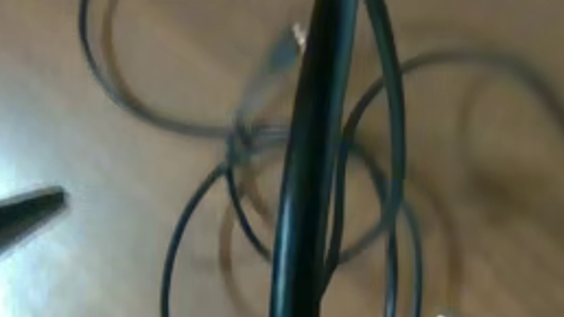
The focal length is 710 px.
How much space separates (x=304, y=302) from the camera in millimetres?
83

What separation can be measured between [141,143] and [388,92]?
0.164m

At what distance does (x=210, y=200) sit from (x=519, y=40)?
20.8 centimetres

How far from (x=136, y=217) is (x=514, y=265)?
23.6 cm

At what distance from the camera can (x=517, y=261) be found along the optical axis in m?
0.392

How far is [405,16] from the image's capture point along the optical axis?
43.9 centimetres

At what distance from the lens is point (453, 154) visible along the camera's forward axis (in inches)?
16.31

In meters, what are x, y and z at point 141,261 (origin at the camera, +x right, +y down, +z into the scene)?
(-0.091, 0.066, 0.453)

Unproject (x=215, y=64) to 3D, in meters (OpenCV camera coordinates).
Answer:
(-0.043, -0.060, 0.467)

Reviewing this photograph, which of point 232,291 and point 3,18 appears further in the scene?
point 3,18

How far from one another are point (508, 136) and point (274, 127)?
5.52 inches

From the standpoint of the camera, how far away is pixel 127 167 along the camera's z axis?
469mm

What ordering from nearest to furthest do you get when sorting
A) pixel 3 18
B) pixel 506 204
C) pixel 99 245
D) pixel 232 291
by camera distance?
pixel 506 204 → pixel 232 291 → pixel 99 245 → pixel 3 18

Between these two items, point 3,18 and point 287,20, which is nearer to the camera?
point 287,20

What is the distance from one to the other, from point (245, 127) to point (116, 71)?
102 millimetres

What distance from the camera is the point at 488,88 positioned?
0.417 meters

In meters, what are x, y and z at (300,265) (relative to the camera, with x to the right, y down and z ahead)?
(0.002, 0.013, 0.084)

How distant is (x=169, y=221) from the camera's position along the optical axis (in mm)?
453

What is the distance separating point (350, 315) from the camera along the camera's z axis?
410mm

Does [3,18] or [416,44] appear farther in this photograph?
[3,18]

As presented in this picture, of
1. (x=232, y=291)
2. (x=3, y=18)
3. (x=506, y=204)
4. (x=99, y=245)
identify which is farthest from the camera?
(x=3, y=18)

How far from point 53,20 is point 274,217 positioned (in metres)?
0.217

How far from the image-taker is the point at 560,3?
415 millimetres
